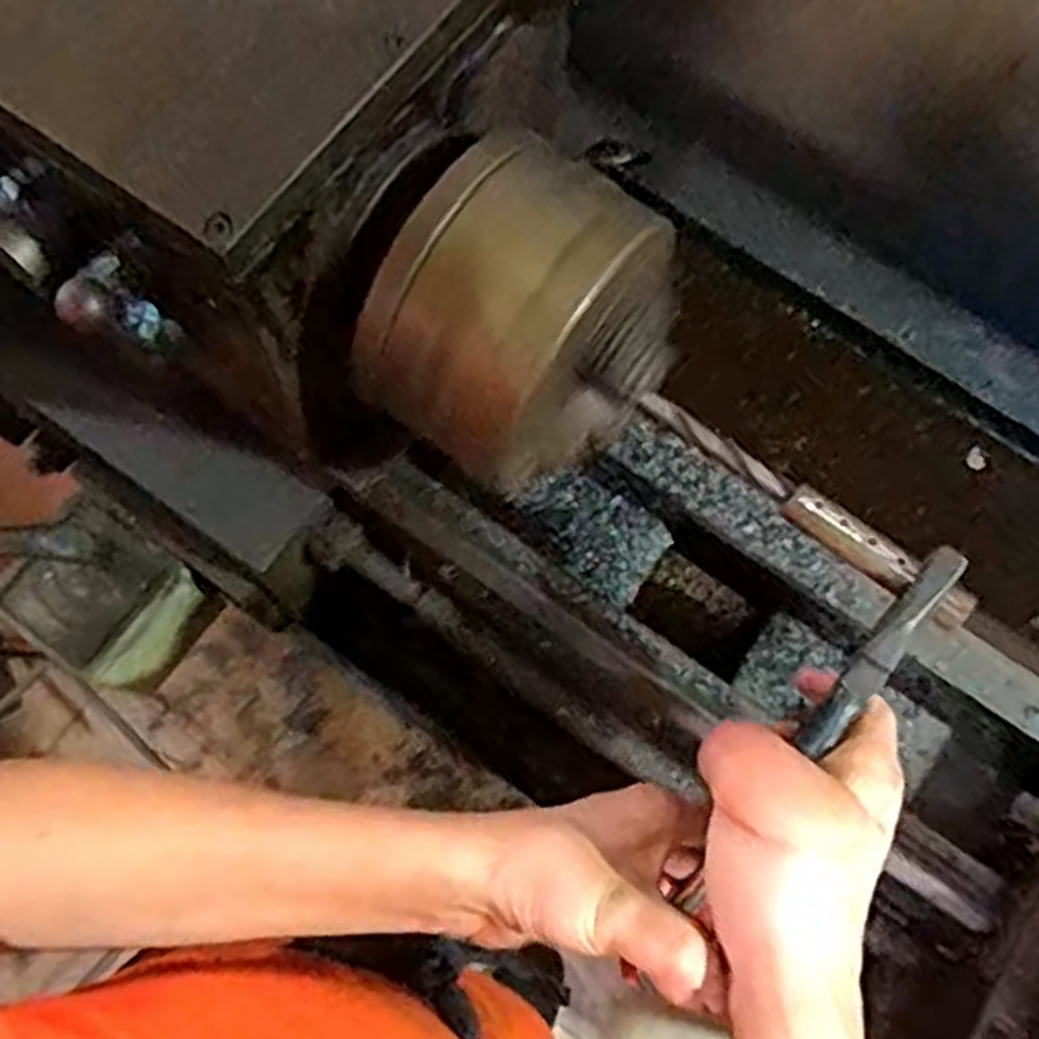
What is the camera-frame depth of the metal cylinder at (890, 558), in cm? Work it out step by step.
Opposite edges: (788, 498), (968, 618)
Real size parallel to the image plane ≈ 8.1 cm
Apparent size = √((968 − 788)² + (618 − 498)²) = 216 px
Focal length ≈ 1000 px
Depth = focal length × real size / apparent size = 1000 × 8.1 / 216 = 37.5 cm
